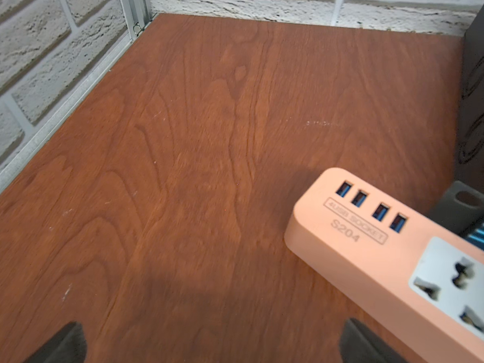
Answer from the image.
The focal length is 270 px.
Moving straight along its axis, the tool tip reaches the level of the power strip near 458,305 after 0.7 in.
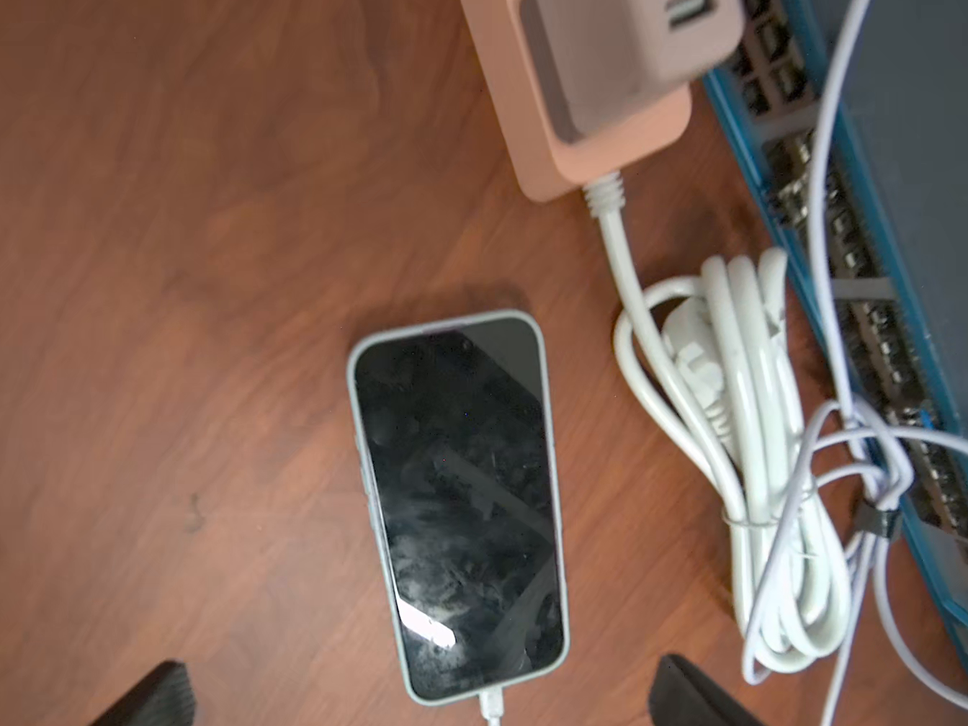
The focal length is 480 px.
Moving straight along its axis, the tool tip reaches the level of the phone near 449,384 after 4.0 in.
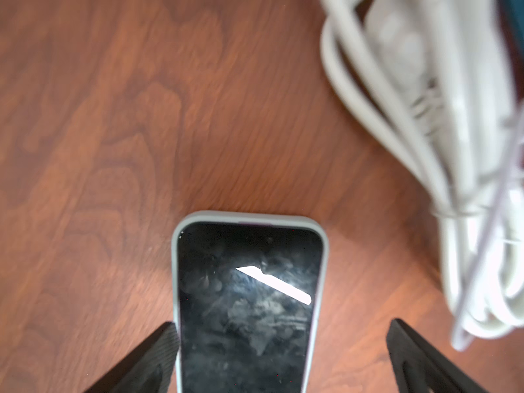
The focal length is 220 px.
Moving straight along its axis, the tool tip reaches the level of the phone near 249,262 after 0.9 in.
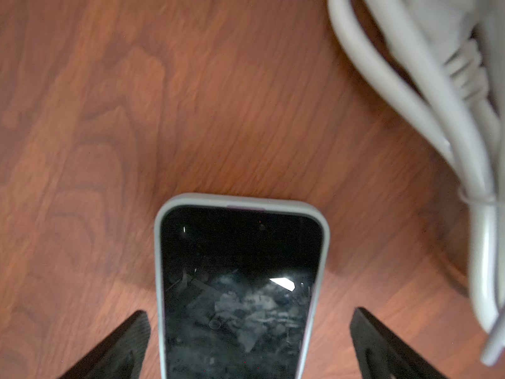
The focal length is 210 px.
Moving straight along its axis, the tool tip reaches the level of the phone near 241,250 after 0.4 in.
